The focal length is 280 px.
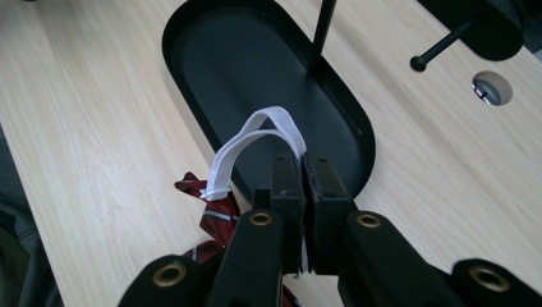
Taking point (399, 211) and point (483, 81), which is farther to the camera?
point (483, 81)

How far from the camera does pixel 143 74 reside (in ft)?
1.092

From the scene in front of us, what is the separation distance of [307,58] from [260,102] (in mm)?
82

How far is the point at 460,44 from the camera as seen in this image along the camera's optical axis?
36.3 cm

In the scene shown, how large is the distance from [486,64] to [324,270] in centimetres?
40.6

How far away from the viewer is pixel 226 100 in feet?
1.053

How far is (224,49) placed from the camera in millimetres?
343

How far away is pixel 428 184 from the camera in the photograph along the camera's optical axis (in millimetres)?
298

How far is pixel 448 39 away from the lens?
0.445ft

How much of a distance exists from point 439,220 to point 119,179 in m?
0.336

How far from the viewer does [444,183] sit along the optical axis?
299 mm

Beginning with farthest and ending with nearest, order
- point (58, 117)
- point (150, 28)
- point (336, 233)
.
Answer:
1. point (150, 28)
2. point (58, 117)
3. point (336, 233)

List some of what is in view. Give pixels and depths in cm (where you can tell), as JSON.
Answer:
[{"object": "bow", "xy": [211, 211]}, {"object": "tray", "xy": [211, 53], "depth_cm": 34.1}]

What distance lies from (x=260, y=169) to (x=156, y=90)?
0.513 feet

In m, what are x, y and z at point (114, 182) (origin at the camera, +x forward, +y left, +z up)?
(0.289, 0.163, -0.030)

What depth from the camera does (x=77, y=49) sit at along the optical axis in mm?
342

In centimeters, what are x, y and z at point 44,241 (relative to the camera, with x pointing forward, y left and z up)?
(26.8, 22.0, -8.5)

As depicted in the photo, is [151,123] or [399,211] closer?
[399,211]
